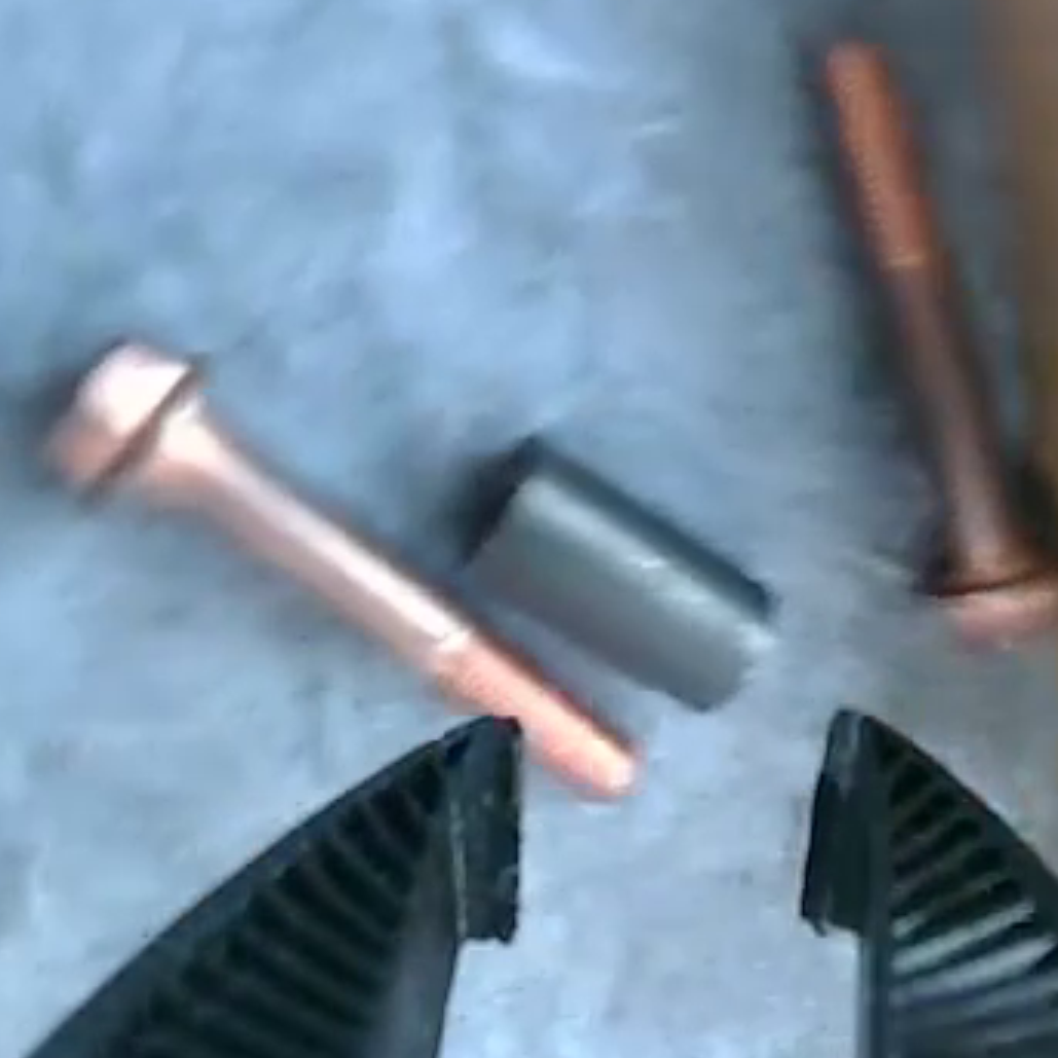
Measure the grey sleeve for me, longest side.
Answer:
3.5 cm
Estimate the distance between the camera and the grey sleeve.
Answer:
14.8 cm
What's the grey sleeve's width?
Answer:
1.7 cm
